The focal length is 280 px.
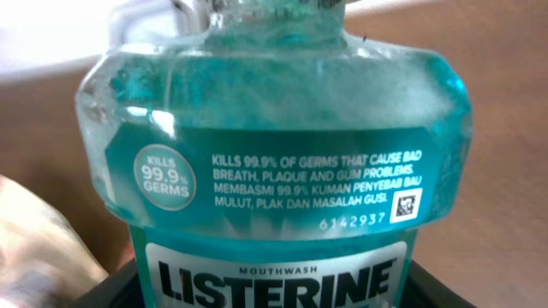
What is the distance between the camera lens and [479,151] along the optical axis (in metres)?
0.213

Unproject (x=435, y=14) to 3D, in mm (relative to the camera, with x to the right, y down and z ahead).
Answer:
(149, -126, 251)

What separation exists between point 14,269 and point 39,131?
0.185m

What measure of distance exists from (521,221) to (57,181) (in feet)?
1.460

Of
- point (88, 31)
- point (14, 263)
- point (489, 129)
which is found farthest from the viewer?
point (88, 31)

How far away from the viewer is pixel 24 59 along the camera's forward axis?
37.3 centimetres

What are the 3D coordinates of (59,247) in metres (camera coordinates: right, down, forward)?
(-0.194, 0.087, 0.251)

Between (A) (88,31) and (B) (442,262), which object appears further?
(A) (88,31)

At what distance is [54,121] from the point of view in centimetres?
35.0

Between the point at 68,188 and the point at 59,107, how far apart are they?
0.115 metres

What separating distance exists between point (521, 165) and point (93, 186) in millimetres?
395

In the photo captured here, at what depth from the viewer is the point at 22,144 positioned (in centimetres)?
35.4

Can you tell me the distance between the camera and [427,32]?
248 mm

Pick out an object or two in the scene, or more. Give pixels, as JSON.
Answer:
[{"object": "bottle", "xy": [274, 171]}]

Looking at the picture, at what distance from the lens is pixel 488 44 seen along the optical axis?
23.2 cm

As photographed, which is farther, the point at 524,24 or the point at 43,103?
the point at 43,103

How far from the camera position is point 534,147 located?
0.204 m

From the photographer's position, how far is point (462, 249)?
19.9 cm
